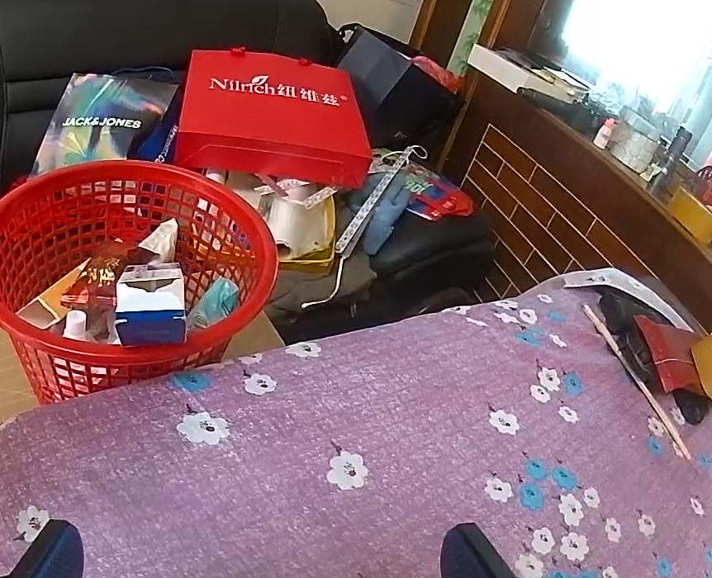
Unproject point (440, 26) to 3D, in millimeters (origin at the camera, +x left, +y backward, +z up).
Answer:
(-277, -1348, 781)

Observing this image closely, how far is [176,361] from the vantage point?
273 millimetres

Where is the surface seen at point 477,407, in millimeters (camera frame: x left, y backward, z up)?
(-89, -348, -81)

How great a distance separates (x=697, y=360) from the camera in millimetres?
456

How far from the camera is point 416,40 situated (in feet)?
4.509

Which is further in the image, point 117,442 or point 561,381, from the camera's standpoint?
point 561,381

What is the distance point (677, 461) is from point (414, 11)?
1.596m

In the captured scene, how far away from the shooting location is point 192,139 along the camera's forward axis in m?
0.822

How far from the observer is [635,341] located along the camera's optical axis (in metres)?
0.464

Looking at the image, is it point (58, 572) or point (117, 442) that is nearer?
point (58, 572)

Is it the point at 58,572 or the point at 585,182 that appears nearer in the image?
the point at 58,572

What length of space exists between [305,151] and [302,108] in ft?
0.387

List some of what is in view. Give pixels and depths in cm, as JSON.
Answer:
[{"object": "purple floral tablecloth", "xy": [354, 478], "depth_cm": 26.8}, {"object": "red-and-yellow wrapper", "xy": [684, 353], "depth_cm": 45.7}]

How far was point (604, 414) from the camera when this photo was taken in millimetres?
404

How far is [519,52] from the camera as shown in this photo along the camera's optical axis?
115.8 centimetres

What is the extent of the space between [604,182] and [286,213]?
63.3cm

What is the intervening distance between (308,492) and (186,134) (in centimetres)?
72.2

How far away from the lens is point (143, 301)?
21.8cm
